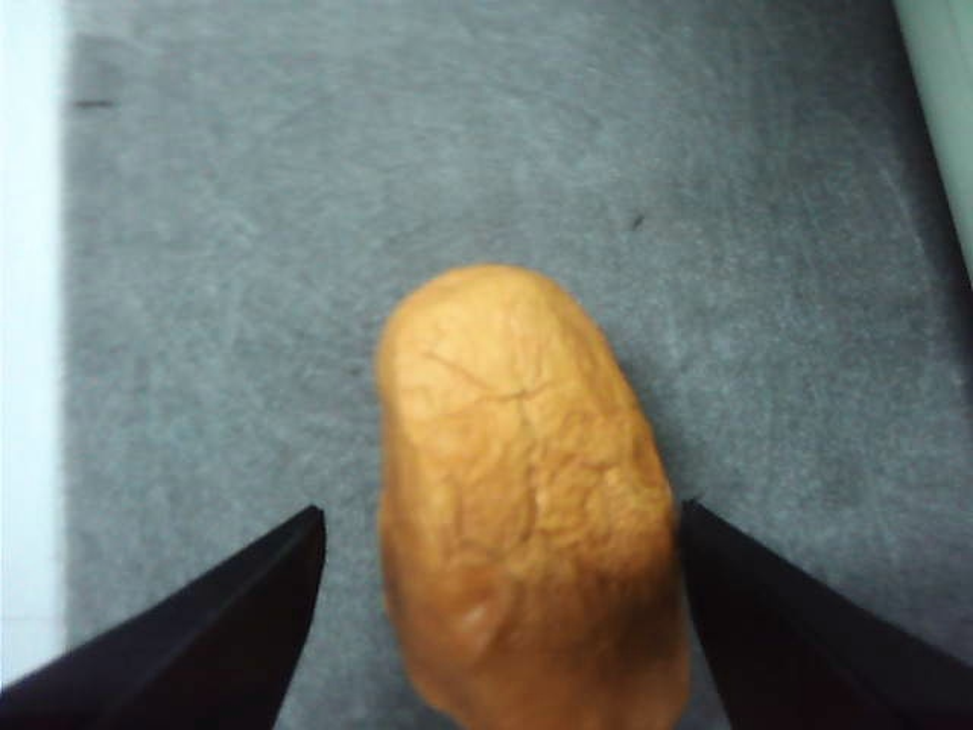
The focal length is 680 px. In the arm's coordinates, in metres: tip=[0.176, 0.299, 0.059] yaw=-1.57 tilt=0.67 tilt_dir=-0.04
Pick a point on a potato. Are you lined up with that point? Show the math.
Potato: pixel (528, 517)
Where the gripper would land if lowered straight down: (504, 527)
Offset right in the picture: about 0.003 m
Offset up in the picture: about 0.001 m
Picture right, in the arm's axes = (cos(yaw), sin(yaw)) = (cos(-1.57), sin(-1.57)) = (0.001, -1.000)
Picture up, in the arm's axes = (-sin(yaw), cos(yaw)) = (1.000, 0.001)
Move = offset right * picture right + offset up * picture up = 0.003 * (0.001, -1.000) + 0.001 * (1.000, 0.001) = (0.001, -0.003) m
Target = tip + move = (0.176, 0.299) + (0.001, -0.003) = (0.177, 0.296) m
Length of the move = sqrt(0.001^2 + (-0.003)^2) = 0.003 m
Lined up (within 0.02 m)? 0.003 < 0.02, so yes
